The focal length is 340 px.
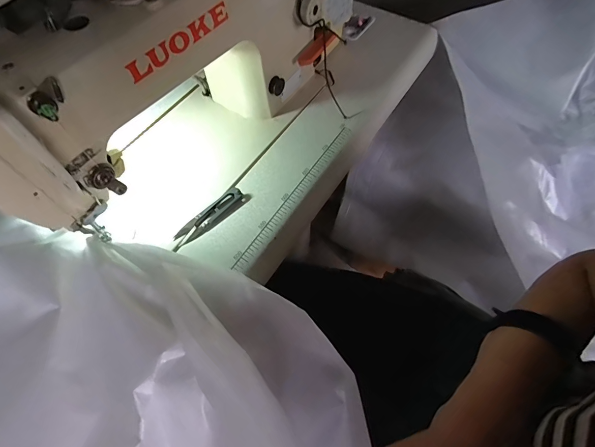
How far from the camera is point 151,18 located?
1.010ft

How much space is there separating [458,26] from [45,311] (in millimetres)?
928

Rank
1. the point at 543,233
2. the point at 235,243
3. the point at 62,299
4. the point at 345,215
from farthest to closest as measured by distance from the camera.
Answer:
1. the point at 345,215
2. the point at 543,233
3. the point at 235,243
4. the point at 62,299

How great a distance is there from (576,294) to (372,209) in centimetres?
43.9

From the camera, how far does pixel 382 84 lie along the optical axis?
614 millimetres

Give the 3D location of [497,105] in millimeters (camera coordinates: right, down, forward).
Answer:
(399, -235, 683)

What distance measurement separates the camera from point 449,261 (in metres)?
0.683

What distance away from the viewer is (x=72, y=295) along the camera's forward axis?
1.173 feet

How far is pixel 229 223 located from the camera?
1.462 feet

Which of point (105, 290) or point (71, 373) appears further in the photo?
point (105, 290)

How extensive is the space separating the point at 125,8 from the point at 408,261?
0.640 m

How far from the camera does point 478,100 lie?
2.245 ft

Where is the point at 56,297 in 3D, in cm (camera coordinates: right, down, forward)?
(-24.4, 7.5, 34.6)

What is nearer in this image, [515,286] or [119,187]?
[119,187]

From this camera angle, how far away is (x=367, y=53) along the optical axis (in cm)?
62.0

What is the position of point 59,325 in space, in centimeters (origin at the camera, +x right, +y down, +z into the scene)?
(-23.1, 9.8, 33.2)

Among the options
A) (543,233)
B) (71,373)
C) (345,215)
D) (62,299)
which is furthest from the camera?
(345,215)

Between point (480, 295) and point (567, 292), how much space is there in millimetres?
343

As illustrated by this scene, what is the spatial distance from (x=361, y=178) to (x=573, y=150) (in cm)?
41.9

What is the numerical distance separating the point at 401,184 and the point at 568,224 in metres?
0.315

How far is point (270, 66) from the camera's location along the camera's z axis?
47.8 cm

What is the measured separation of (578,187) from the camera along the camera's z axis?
67.7 centimetres

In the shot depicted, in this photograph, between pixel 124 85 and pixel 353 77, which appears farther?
pixel 353 77
